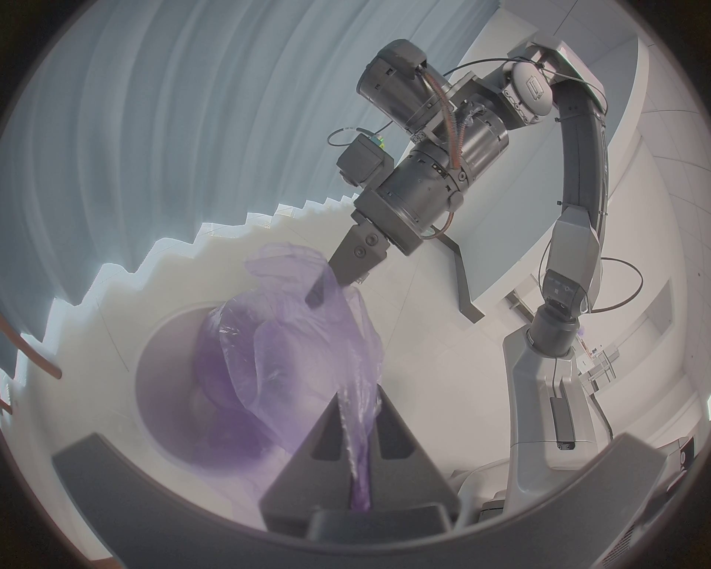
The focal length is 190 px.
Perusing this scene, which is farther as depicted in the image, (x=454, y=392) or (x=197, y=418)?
(x=454, y=392)

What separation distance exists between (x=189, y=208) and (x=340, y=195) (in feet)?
3.391

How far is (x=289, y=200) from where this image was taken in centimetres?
92.2

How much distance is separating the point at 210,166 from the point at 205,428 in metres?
0.725

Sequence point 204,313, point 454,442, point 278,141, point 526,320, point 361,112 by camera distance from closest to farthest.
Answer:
point 204,313 → point 454,442 → point 278,141 → point 361,112 → point 526,320

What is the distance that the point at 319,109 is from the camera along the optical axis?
0.612m

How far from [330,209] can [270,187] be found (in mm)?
526

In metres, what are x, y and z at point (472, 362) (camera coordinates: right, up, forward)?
(0.585, -0.387, 0.822)

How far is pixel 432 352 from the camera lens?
2.458 ft

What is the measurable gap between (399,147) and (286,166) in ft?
4.134

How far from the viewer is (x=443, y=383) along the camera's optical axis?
25.80 inches

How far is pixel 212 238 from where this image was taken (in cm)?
62.0

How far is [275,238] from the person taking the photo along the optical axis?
785mm

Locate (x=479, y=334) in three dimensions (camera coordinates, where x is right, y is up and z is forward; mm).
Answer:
(761, -303, 1029)

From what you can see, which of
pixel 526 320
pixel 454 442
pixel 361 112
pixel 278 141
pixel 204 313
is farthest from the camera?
pixel 526 320

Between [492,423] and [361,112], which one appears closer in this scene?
[492,423]

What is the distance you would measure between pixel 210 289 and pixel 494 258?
1505 millimetres

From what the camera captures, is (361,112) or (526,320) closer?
(361,112)

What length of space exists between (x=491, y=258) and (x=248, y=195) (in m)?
1.443

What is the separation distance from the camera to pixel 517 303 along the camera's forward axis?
1.661 m

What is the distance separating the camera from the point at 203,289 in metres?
0.480

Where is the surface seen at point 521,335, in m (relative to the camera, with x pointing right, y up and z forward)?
(0.313, -0.094, 0.283)

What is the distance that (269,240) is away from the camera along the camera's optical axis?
0.762 meters
